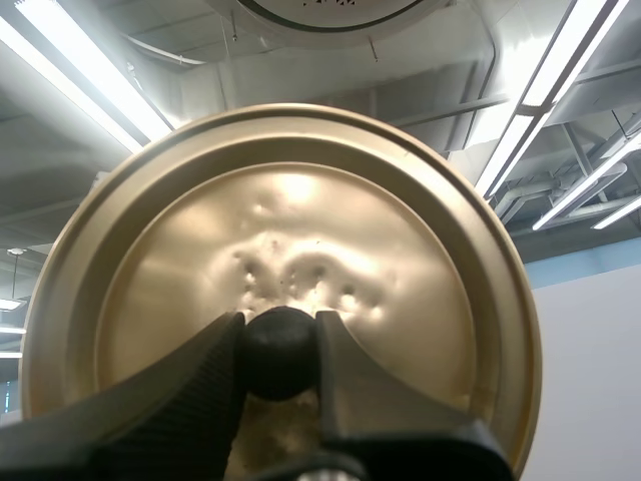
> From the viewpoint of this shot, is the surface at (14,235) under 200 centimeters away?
no
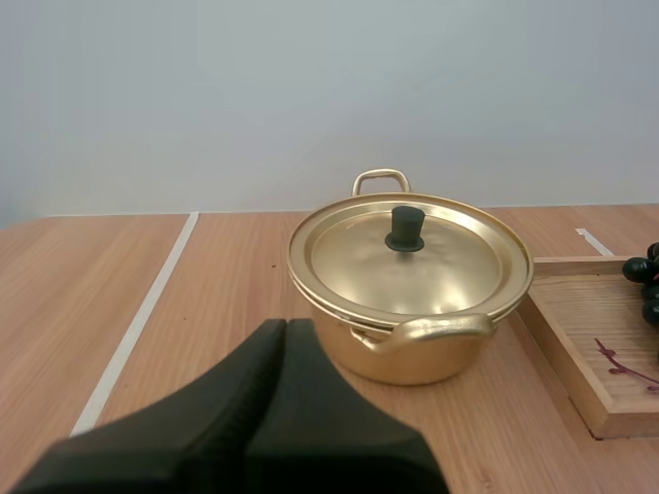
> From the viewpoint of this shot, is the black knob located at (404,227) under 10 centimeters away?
no
